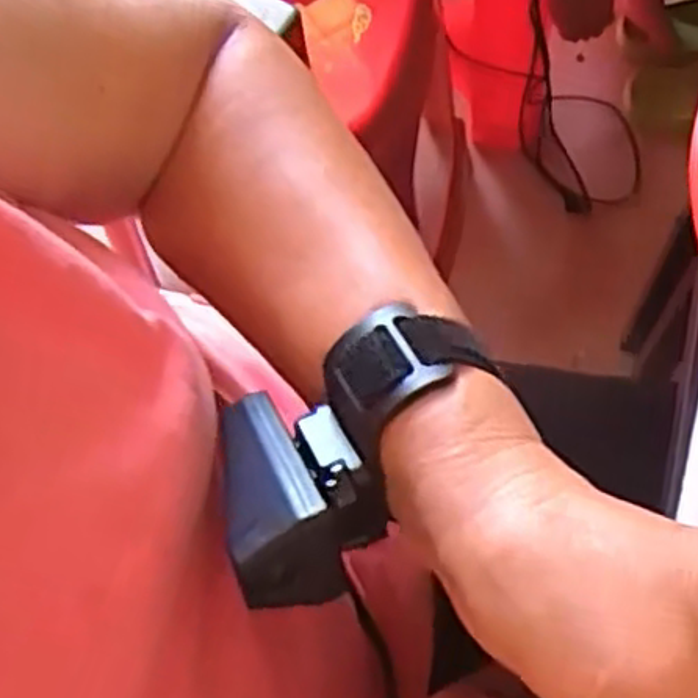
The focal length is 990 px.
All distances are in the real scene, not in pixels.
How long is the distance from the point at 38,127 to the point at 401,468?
0.141 m

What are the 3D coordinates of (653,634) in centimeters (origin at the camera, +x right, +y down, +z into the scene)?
(7.1, 6.6, 22.9)

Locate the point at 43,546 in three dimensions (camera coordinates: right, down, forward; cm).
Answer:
(-7.2, 4.7, 25.9)

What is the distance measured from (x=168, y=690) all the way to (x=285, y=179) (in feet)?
0.535

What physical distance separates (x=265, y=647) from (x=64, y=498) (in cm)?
10.4

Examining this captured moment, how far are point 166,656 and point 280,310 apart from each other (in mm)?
110

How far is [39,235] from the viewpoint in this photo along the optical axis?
0.262 m

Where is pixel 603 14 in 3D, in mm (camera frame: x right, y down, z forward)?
(291, -385, 1091)

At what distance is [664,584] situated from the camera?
0.764 ft

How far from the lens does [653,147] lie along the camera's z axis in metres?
1.165

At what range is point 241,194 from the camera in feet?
1.133

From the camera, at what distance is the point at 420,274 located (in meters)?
0.324

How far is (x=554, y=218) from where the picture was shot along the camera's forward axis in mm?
1176

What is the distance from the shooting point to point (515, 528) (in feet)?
0.834

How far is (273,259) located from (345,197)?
0.106 feet

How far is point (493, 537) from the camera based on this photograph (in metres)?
0.255

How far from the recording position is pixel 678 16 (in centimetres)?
120.1
